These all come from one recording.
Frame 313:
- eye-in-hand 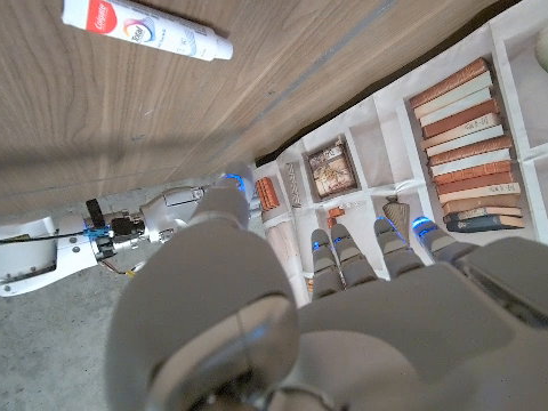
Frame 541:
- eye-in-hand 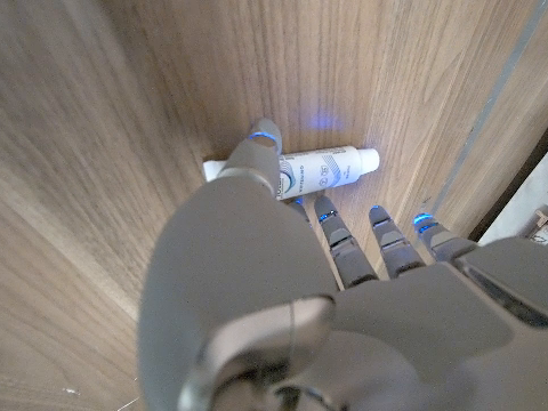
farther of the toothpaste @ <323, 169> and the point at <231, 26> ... the toothpaste @ <323, 169>
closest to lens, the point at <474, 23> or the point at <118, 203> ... the point at <118, 203>
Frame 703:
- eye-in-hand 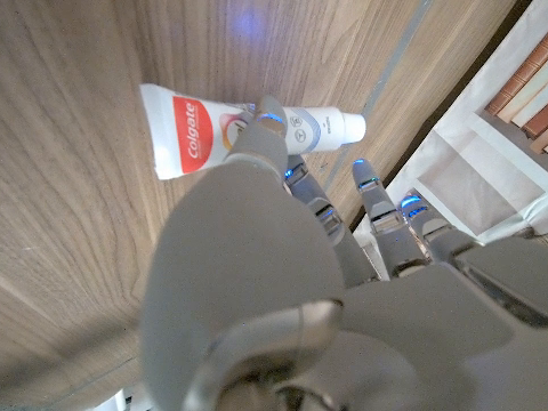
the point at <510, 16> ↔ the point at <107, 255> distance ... 55.0 centimeters
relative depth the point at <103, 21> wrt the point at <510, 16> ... -18.6 centimeters
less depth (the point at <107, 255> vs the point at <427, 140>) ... the point at <107, 255>
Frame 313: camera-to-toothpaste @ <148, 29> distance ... 20.5 centimeters
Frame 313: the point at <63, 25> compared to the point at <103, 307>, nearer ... the point at <63, 25>
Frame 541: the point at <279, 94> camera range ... 13.9 centimeters
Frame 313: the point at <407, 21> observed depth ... 31.5 centimeters
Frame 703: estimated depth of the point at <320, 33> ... 19.2 centimeters
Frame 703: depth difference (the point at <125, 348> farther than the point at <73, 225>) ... 25.2 centimeters
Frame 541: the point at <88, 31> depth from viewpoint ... 9.8 centimeters
